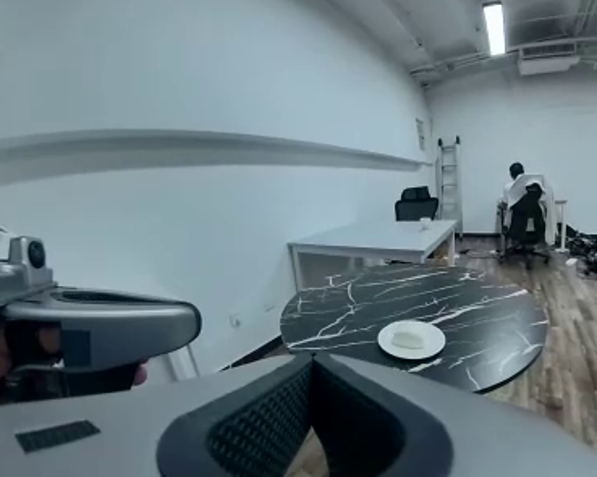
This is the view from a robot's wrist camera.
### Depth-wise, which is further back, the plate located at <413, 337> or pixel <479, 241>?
pixel <479, 241>

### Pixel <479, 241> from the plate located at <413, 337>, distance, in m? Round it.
4.1 meters

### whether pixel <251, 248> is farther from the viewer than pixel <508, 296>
yes

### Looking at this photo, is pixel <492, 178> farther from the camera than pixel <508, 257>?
yes

